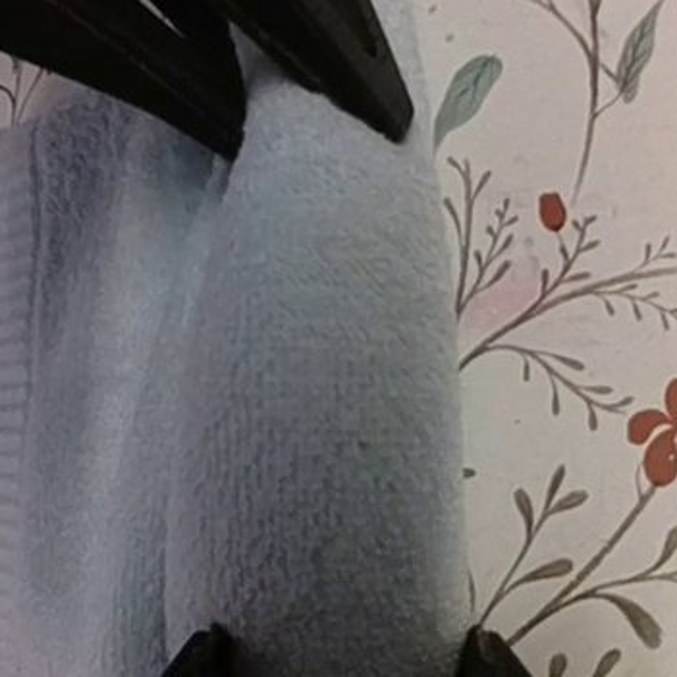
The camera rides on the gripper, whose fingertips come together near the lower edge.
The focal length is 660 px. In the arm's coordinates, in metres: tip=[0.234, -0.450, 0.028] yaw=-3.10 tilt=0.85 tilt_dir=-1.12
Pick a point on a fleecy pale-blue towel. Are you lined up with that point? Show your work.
Fleecy pale-blue towel: pixel (249, 473)
Going straight down, the gripper lands at: (347, 660)
Error right in the image ≈ -0.007 m
Error up in the image ≈ 0.028 m
Image right, in the arm's axes = (cos(yaw), sin(yaw)) = (cos(-3.10), sin(-3.10)) = (-0.999, -0.042)
Image up, in the arm's axes = (-sin(yaw), cos(yaw)) = (0.042, -0.999)
Move = error right × image right + error up × image up = -0.007 × (-0.999, -0.042) + 0.028 × (0.042, -0.999) = (0.008, -0.028) m
Goal = tip + move = (0.234, -0.450) + (0.008, -0.028) = (0.242, -0.478) m
Distance to move = √(0.008² + (-0.028)²) = 0.029 m
Lined up (within 0.02 m)? 0.029 ≥ 0.02, so no
